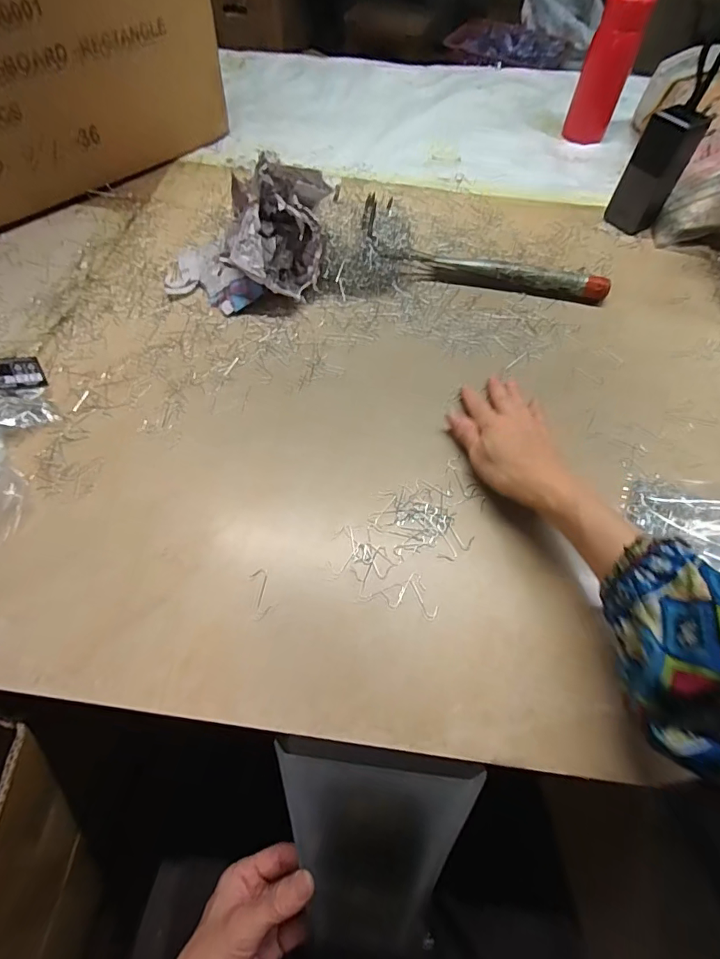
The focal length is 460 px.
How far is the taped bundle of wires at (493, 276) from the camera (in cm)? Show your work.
Endpoints: (401, 260), (609, 292)
Actual size ≈ 25.9 cm
Size in the image = sqrt((609 - 401)^2 + (292 - 260)^2) = 210 px
Distance = focal length * actual size / size in the image = 460 * 25.9 / 210 = 56.7 cm
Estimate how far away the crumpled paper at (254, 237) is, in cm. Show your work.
Endpoints: (281, 162), (224, 316)
Actual size ≈ 18.3 cm
Size in the image = sqrt((281 - 224)^2 + (316 - 162)^2) = 164 px
Distance = focal length * actual size / size in the image = 460 * 18.3 / 164 = 51.3 cm
